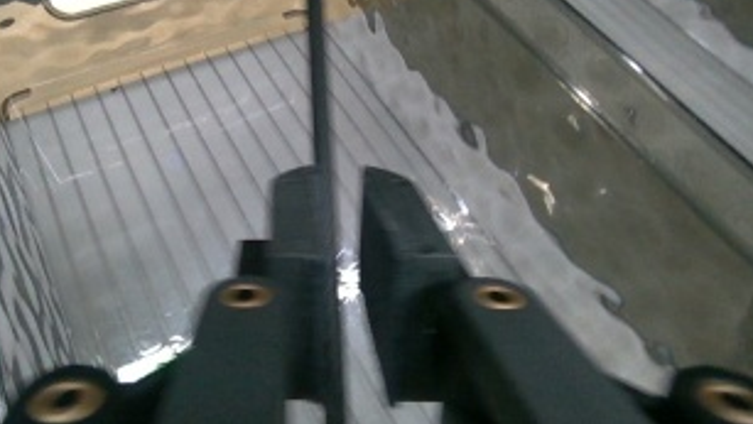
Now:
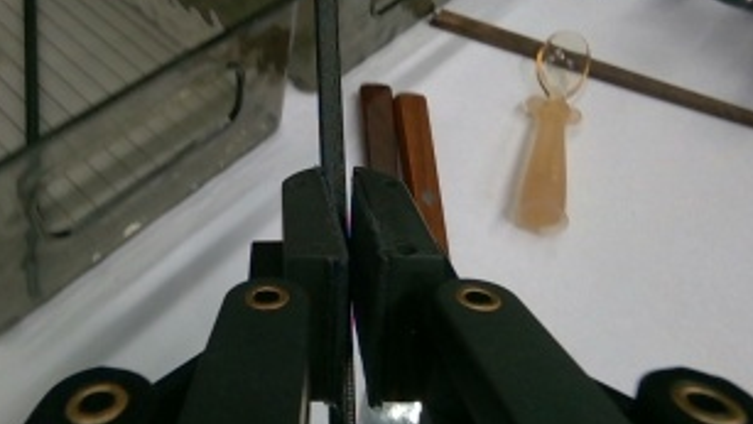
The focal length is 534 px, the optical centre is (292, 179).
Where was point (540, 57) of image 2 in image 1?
out of view
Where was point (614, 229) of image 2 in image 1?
out of view
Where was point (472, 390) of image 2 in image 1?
on the gripper
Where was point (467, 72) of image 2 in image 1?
out of view
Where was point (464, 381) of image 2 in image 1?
on the gripper
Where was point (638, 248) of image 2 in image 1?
out of view
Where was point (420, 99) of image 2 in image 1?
out of view
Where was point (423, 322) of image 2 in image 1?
on the gripper
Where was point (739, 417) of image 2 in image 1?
on the gripper
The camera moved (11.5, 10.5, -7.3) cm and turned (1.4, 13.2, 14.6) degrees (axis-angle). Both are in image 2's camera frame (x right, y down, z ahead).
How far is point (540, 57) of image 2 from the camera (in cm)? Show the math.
Match in image 1: out of view, so can't triangulate
Depth ≈ 29.6 cm
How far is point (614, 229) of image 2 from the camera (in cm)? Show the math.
Match in image 1: out of view, so can't triangulate
Depth ≈ 23.9 cm
